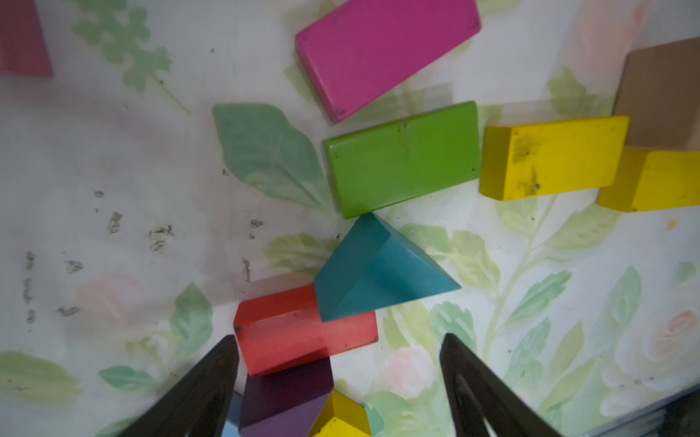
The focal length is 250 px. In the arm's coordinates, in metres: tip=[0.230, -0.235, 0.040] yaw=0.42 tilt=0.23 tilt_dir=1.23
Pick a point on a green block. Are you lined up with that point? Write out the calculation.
Green block: at (403, 158)
Going straight down, the gripper lands at: (337, 326)
Offset right in the picture: about 0.027 m
Offset up in the picture: about 0.067 m
Picture right, in the arm's axes = (cos(yaw), sin(yaw)) = (cos(0.42), sin(0.42)) = (0.913, 0.408)
Picture up, in the arm's axes = (-sin(yaw), cos(yaw)) = (-0.408, 0.913)
Move = offset right * picture right + offset up * picture up = 0.027 * (0.913, 0.408) + 0.067 * (-0.408, 0.913) = (-0.003, 0.072) m
Goal = tip + move = (0.230, -0.235) + (-0.003, 0.072) = (0.227, -0.163) m
Distance to move = sqrt((-0.003)^2 + 0.072^2) = 0.072 m
Lined up (within 0.02 m)? 0.072 >= 0.02, so no
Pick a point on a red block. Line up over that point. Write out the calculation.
Red block: at (280, 337)
Going straight down, the gripper lands at: (337, 326)
Offset right in the picture: about -0.025 m
Offset up in the picture: about -0.001 m
Picture right, in the arm's axes = (cos(yaw), sin(yaw)) = (cos(0.42), sin(0.42)) = (0.913, 0.408)
Picture up, in the arm's axes = (-sin(yaw), cos(yaw)) = (-0.408, 0.913)
Move = offset right * picture right + offset up * picture up = -0.025 * (0.913, 0.408) + (-0.001) * (-0.408, 0.913) = (-0.022, -0.011) m
Goal = tip + move = (0.230, -0.235) + (-0.022, -0.011) = (0.208, -0.246) m
Distance to move = sqrt((-0.022)^2 + (-0.011)^2) = 0.025 m
Lined up before the move (within 0.02 m)? 0.025 >= 0.02, so no
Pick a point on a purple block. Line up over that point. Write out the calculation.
Purple block: at (284, 397)
Going straight down, the gripper lands at: (337, 326)
Offset right in the picture: about -0.024 m
Offset up in the picture: about -0.022 m
Picture right, in the arm's axes = (cos(yaw), sin(yaw)) = (cos(0.42), sin(0.42)) = (0.913, 0.408)
Picture up, in the arm's axes = (-sin(yaw), cos(yaw)) = (-0.408, 0.913)
Move = offset right * picture right + offset up * picture up = -0.024 * (0.913, 0.408) + (-0.022) * (-0.408, 0.913) = (-0.013, -0.030) m
Goal = tip + move = (0.230, -0.235) + (-0.013, -0.030) = (0.217, -0.265) m
Distance to move = sqrt((-0.013)^2 + (-0.030)^2) = 0.033 m
Lined up before the move (within 0.02 m)? 0.033 >= 0.02, so no
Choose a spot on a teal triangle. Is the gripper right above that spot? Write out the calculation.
Teal triangle: at (378, 268)
Going straight down, the gripper lands at: (337, 326)
Offset right in the picture: about 0.013 m
Offset up in the picture: about 0.032 m
Picture right, in the arm's axes = (cos(yaw), sin(yaw)) = (cos(0.42), sin(0.42)) = (0.913, 0.408)
Picture up, in the arm's axes = (-sin(yaw), cos(yaw)) = (-0.408, 0.913)
Move = offset right * picture right + offset up * picture up = 0.013 * (0.913, 0.408) + 0.032 * (-0.408, 0.913) = (-0.001, 0.035) m
Goal = tip + move = (0.230, -0.235) + (-0.001, 0.035) = (0.229, -0.200) m
Distance to move = sqrt((-0.001)^2 + 0.035^2) = 0.035 m
Lined up (within 0.02 m)? 0.035 >= 0.02, so no
